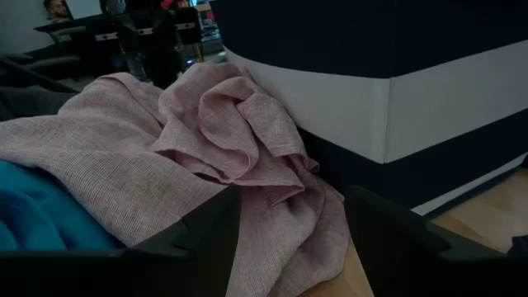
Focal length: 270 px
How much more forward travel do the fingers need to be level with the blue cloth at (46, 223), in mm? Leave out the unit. 17
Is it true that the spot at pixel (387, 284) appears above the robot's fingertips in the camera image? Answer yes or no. No.
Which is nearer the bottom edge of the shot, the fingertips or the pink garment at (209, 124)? The fingertips.
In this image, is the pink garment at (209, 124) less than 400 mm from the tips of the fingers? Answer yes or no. Yes.
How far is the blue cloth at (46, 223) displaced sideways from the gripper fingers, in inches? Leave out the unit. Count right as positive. -4.9
